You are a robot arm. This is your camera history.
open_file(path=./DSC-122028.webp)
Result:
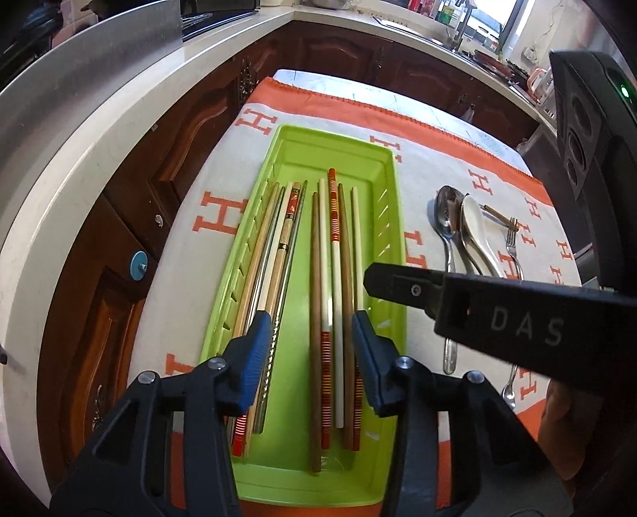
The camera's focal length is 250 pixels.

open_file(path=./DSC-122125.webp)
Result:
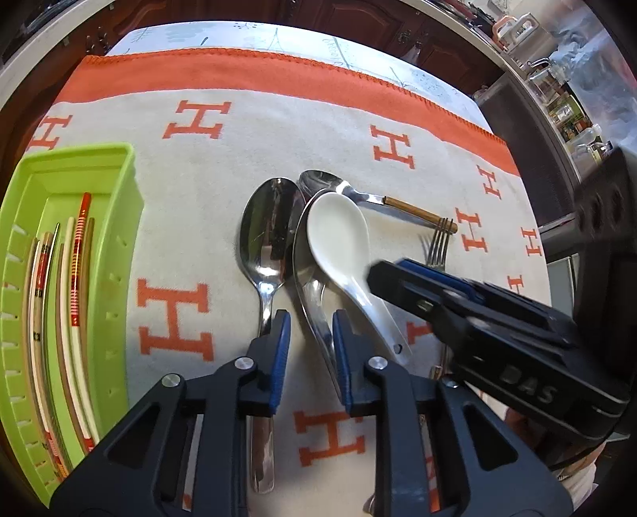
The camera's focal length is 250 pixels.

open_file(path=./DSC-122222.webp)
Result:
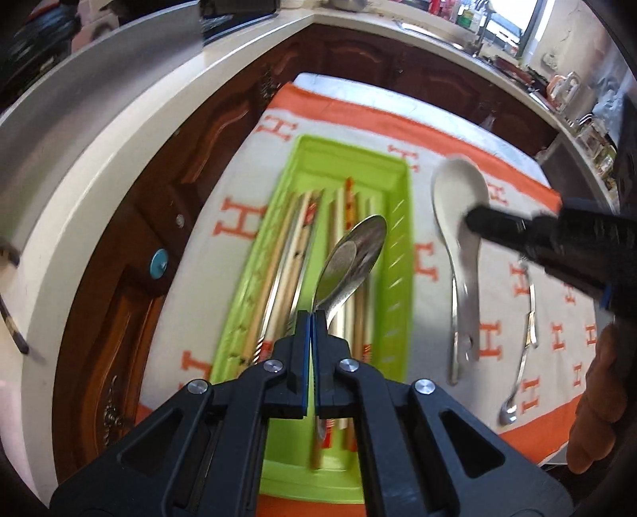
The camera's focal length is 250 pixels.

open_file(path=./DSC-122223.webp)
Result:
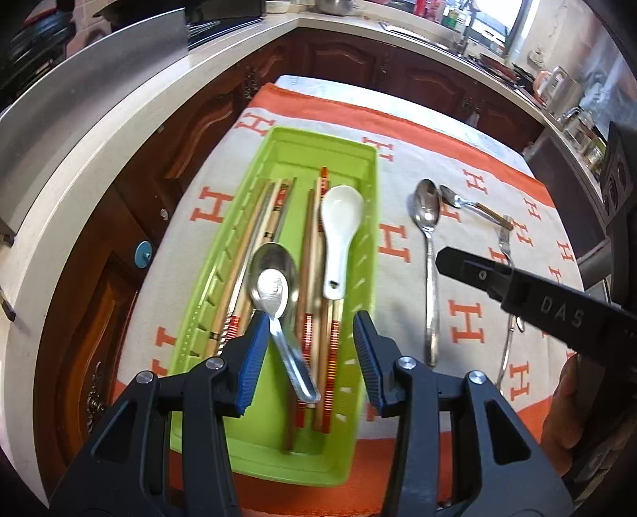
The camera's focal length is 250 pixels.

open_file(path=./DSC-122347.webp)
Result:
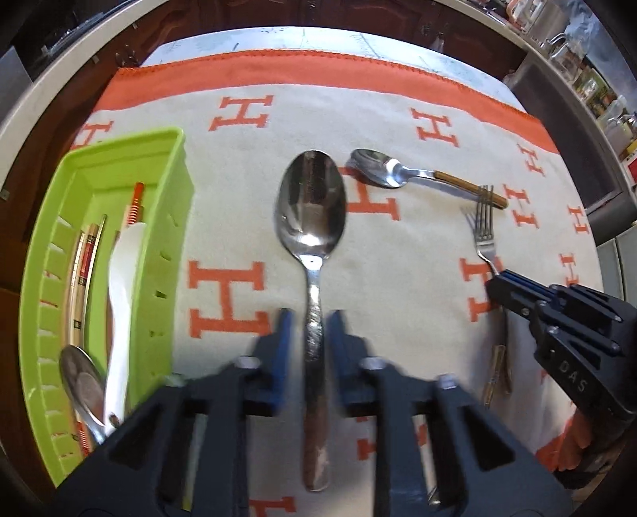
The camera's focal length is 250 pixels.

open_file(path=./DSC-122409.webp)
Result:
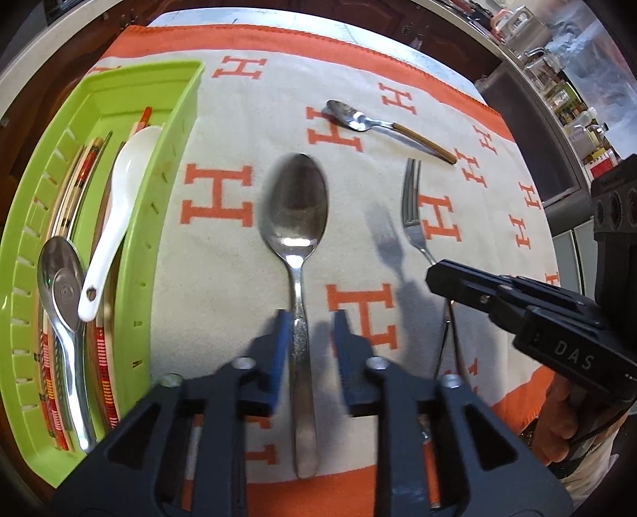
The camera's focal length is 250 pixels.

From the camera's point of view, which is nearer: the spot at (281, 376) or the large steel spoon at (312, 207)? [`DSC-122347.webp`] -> spot at (281, 376)
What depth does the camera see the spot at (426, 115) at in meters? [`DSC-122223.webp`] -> 0.422
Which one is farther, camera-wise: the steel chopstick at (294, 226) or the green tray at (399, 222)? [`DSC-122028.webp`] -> steel chopstick
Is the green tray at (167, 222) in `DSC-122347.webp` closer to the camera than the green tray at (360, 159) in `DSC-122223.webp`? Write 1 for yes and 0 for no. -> 1
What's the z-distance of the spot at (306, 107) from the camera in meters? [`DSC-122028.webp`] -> 0.316
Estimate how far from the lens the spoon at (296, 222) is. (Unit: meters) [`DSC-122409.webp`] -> 0.145
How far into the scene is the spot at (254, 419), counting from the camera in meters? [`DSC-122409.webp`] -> 0.111
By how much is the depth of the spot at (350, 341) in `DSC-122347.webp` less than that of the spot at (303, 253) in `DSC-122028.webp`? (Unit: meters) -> 0.107
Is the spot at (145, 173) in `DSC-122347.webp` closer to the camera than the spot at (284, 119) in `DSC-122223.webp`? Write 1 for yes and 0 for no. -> 1
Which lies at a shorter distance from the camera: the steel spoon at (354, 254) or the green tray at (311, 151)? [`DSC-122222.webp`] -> steel spoon
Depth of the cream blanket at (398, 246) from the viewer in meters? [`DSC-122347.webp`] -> 0.145
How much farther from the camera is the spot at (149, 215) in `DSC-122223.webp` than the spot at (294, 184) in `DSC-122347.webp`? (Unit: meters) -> 0.136
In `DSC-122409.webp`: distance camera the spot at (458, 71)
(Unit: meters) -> 0.643
